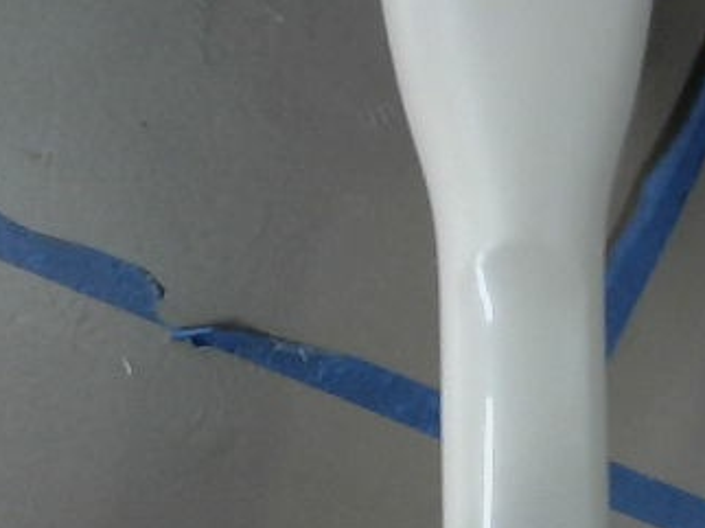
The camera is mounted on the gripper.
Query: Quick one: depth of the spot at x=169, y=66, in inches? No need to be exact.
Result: The camera is 8 in from the spot at x=169, y=66.
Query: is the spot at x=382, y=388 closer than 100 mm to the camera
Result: No
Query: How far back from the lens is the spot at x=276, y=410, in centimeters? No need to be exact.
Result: Its depth is about 23 cm.
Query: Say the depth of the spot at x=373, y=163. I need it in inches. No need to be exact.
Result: Estimated at 8 in.
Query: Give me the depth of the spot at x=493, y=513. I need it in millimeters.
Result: Looks like 131 mm.
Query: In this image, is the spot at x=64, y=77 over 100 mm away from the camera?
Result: Yes
